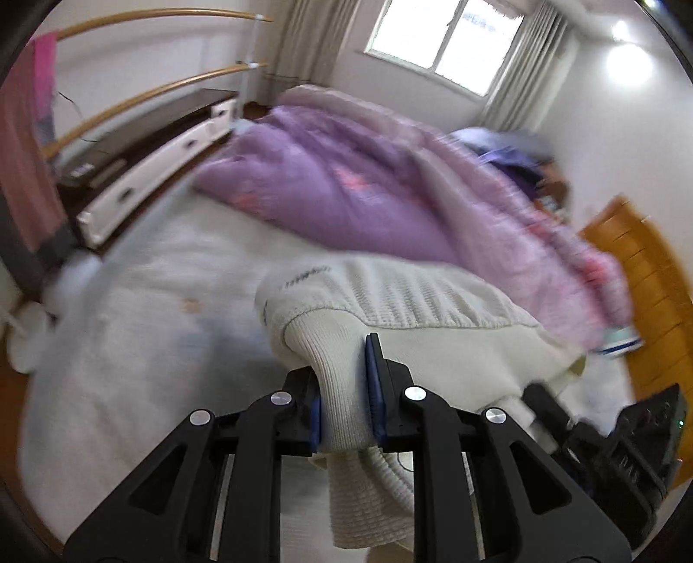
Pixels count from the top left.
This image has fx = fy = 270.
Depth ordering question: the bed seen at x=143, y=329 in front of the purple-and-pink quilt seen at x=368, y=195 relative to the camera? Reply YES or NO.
YES

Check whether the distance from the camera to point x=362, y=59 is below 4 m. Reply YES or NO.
YES

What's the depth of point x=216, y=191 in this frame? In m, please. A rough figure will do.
Approximately 0.59 m

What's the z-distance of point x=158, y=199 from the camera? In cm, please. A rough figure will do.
Approximately 54 cm

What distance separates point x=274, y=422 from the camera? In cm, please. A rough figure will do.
Approximately 7 cm

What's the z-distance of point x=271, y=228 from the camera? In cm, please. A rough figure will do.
Approximately 61 cm

